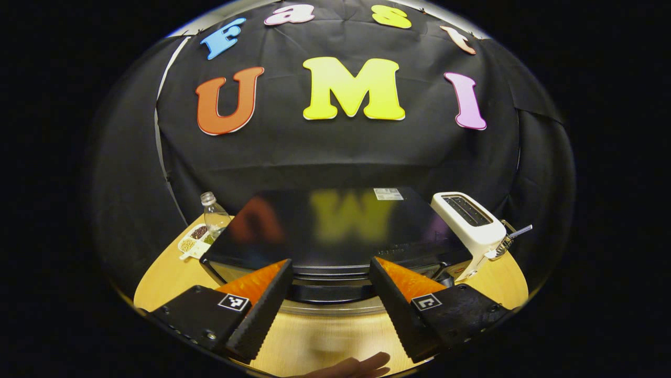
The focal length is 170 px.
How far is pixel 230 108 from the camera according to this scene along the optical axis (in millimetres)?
441

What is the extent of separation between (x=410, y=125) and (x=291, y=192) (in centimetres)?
45.2

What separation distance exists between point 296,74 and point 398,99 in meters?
0.352

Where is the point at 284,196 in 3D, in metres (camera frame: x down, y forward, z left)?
(0.006, 0.278, 0.084)

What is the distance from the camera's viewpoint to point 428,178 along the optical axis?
547 millimetres

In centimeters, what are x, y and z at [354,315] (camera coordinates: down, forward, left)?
(22.9, 20.3, -3.4)

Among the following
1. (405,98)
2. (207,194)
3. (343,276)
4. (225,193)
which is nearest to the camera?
(343,276)

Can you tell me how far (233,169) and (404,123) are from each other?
627 millimetres

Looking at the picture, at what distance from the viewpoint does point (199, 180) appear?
54.0 centimetres

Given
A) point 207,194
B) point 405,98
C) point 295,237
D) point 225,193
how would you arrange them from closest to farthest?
point 295,237 < point 207,194 < point 405,98 < point 225,193

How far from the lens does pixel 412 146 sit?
0.501 m

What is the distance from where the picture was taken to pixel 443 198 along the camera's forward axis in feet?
1.069

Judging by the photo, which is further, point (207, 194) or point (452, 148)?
point (452, 148)

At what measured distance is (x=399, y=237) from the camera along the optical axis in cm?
17.1

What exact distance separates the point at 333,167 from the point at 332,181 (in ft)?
0.178

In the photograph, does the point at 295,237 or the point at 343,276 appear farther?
the point at 295,237

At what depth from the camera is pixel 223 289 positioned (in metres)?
0.074

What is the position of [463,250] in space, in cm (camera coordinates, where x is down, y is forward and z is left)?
(7.3, 13.5, -14.7)

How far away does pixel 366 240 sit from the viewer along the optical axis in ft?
0.559

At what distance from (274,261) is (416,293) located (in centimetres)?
12.7

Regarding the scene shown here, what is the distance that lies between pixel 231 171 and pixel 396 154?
59.0 cm

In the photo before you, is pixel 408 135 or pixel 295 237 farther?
pixel 408 135

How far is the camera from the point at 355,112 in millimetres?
468
